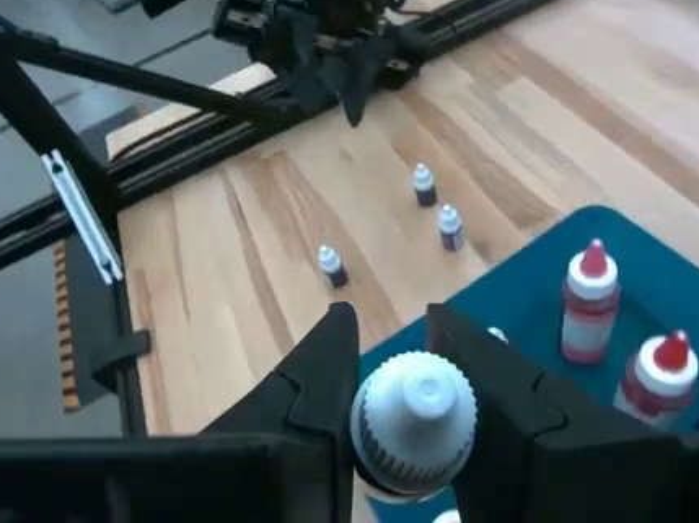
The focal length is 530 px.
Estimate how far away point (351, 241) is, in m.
0.51
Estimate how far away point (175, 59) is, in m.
2.69
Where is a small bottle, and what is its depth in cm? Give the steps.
Location: (590, 287)
Endpoints: (564, 300), (617, 302)
Size in pixels = √((617 - 564)² + (302 - 300)²) = 53 px
Physical size ≈ 3.1 cm
Distance from the camera = focal length × physical size / size in pixels = 530 × 3.1 / 53 = 31.0 cm
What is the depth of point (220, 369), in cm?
45.7
